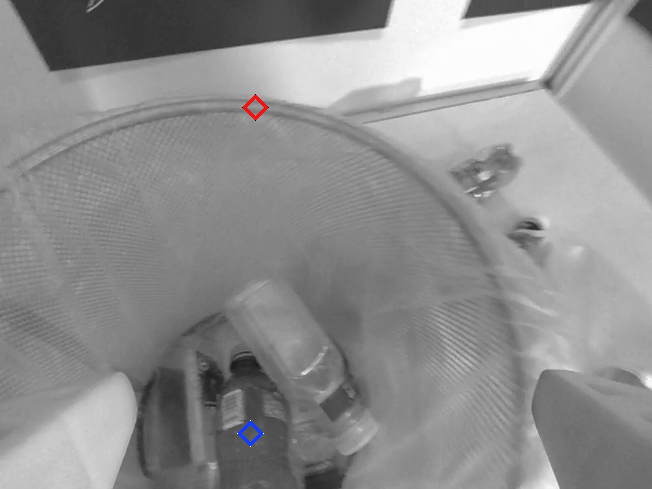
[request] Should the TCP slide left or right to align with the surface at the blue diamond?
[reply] Left.
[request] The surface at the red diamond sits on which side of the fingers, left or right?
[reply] Left.
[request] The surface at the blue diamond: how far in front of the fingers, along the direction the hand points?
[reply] 0.154 meters.
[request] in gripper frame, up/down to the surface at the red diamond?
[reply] Up by 0.044 meters.
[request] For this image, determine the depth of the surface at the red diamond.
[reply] 0.223 meters.
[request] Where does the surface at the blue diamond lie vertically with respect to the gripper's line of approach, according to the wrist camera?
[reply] Down by 0.205 meters.
